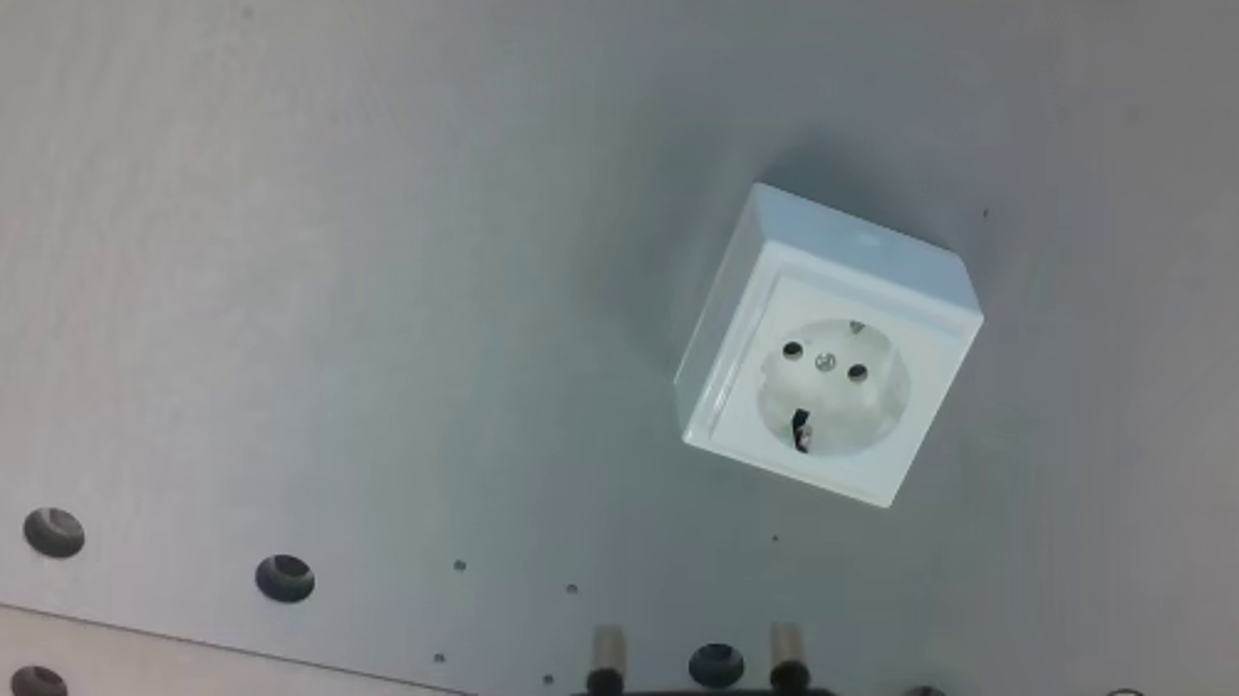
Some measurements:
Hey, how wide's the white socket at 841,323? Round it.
3in
